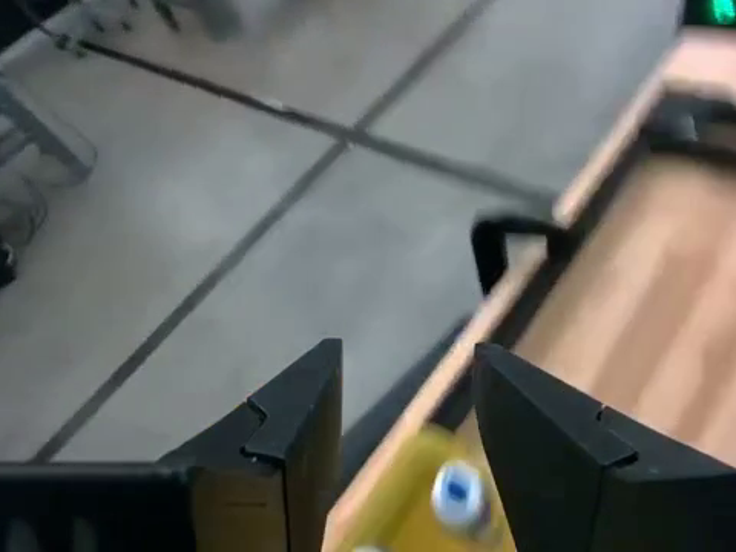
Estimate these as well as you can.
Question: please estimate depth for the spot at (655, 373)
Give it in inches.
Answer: 14.4

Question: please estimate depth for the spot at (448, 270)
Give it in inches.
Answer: 56.8

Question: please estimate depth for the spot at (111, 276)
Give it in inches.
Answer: 78.0

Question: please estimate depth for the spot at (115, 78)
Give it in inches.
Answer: 118.2

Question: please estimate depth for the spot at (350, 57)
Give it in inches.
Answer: 86.3

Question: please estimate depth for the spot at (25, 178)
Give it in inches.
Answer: 105.6

